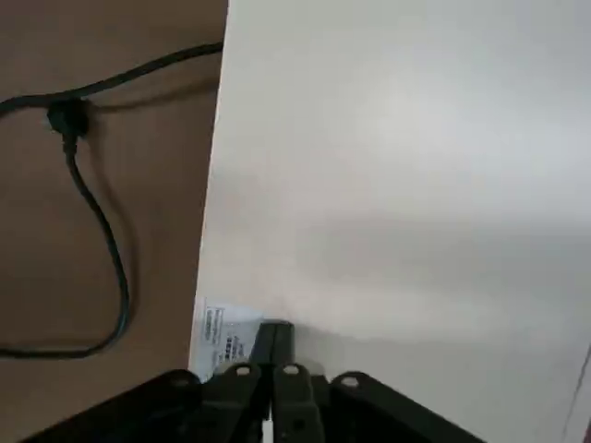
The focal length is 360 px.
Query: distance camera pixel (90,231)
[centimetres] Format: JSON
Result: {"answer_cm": 36.4}
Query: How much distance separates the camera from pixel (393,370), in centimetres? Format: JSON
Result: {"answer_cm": 16.4}
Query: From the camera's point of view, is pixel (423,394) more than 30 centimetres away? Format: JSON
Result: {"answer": false}
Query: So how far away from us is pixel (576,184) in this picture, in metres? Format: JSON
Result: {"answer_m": 0.152}
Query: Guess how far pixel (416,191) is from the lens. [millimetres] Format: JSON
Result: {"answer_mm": 150}
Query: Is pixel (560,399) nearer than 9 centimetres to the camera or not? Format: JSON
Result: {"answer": false}
